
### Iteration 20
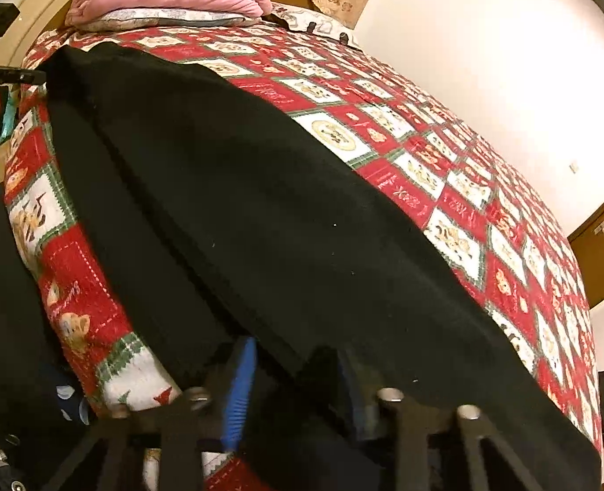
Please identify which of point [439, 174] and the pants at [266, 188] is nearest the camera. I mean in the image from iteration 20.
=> The pants at [266, 188].

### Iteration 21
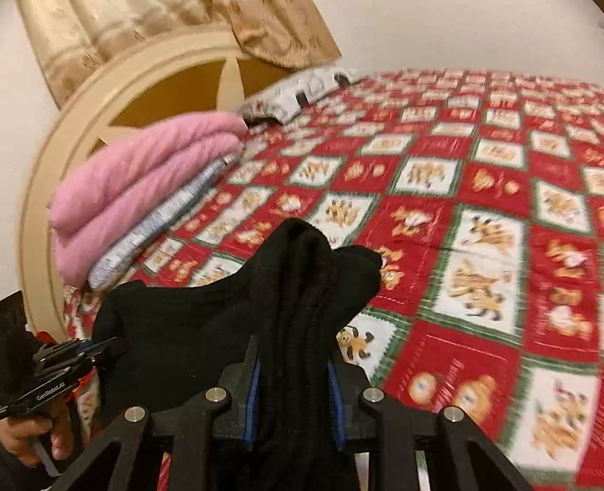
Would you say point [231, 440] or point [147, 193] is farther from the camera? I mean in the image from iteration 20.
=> Point [147, 193].
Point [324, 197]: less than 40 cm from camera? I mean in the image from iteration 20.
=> Yes.
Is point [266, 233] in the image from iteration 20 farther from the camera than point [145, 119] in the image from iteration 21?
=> No.
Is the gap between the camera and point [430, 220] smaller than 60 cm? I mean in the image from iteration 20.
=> Yes.
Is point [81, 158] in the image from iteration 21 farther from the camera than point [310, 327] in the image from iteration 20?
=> Yes.
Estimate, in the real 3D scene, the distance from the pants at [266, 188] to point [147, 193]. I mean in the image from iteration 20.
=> ~7.5 cm.
